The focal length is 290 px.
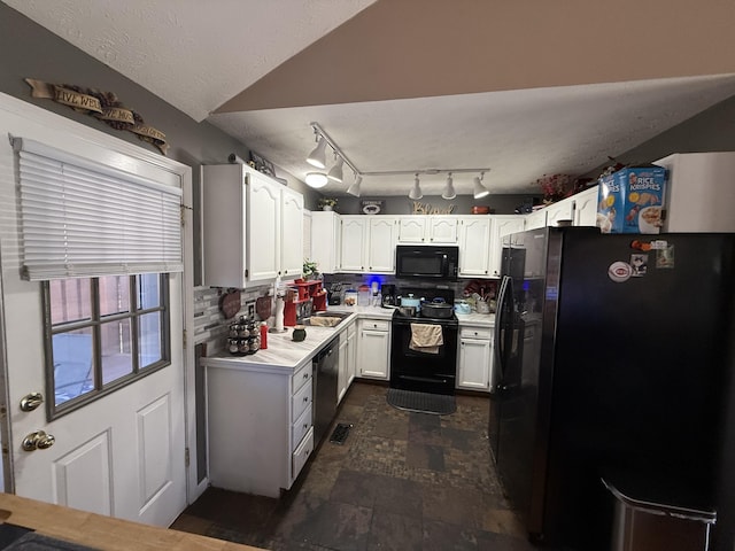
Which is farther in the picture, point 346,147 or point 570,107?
point 346,147

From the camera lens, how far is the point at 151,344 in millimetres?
1549

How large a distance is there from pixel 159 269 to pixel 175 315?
308 mm

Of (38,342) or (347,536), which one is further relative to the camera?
(347,536)

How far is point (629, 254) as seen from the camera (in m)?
1.37

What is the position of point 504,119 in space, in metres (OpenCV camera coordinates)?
(0.80, -0.91, 1.67)

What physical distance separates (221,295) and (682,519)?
2689mm

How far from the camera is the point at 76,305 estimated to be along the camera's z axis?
1171 millimetres

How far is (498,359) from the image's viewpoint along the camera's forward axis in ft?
6.68

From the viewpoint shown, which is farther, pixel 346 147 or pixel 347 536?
pixel 346 147

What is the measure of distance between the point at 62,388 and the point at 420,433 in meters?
2.41

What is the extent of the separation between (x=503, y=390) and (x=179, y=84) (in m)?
2.68

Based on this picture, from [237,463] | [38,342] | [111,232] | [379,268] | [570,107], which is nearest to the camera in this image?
[38,342]

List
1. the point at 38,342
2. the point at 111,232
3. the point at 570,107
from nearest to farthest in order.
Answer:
1. the point at 38,342
2. the point at 111,232
3. the point at 570,107

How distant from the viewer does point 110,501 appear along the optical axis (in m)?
1.30

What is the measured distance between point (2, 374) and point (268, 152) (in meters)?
1.93

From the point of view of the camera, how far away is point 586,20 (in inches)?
48.9

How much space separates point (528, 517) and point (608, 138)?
2382mm

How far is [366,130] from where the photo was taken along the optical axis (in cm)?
183

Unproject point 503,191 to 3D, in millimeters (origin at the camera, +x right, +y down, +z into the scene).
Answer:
(1642, -1019, 3441)

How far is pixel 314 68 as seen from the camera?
1.50 metres

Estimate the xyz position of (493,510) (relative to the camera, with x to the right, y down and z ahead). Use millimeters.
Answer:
(795, 1484, 1802)

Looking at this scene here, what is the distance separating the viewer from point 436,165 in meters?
2.54
